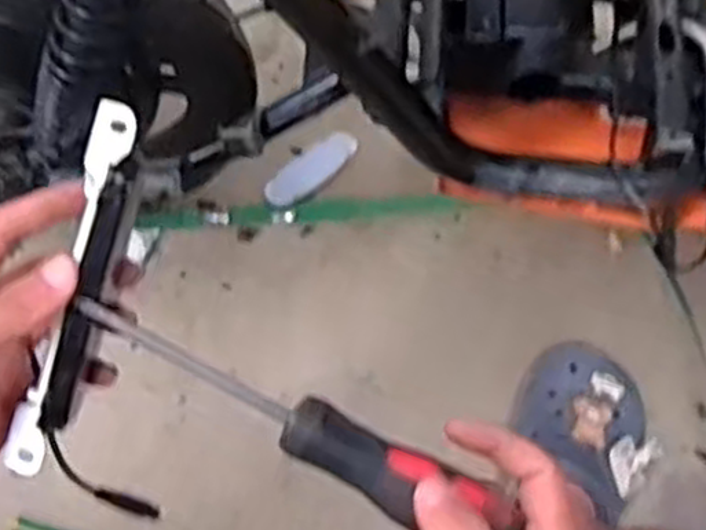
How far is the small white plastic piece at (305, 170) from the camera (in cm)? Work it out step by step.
Opposite edges: (270, 206), (350, 134)
Real size: about 10.8 cm
Size in the image = sqrt((350 - 270)^2 + (206 - 134)^2) = 108 px
Focal length: about 1000 px
Distance = focal length * real size / size in the image = 1000 * 10.8 / 108 = 100.0 cm
